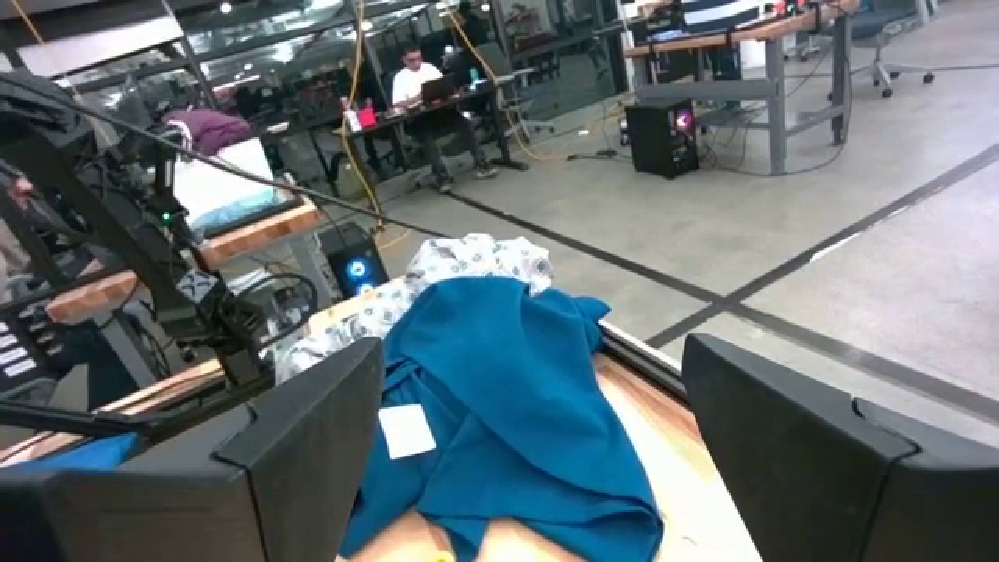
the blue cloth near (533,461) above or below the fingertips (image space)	below
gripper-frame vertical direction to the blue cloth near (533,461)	down
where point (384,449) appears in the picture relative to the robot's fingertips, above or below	below
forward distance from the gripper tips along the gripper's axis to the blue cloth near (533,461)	0.254 m
